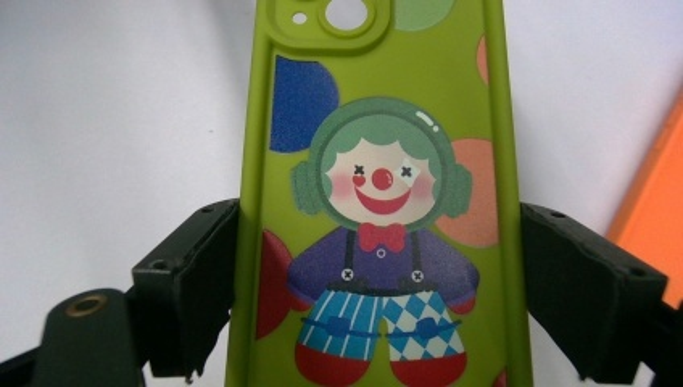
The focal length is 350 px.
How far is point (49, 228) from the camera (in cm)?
16.7
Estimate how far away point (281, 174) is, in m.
0.086
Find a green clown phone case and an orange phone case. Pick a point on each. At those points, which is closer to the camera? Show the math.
Green clown phone case: at (380, 281), depth ≈ 7.9 cm
Orange phone case: at (646, 229), depth ≈ 15.5 cm
Depths: 7.9 < 15.5
Closer: green clown phone case
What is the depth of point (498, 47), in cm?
9.1
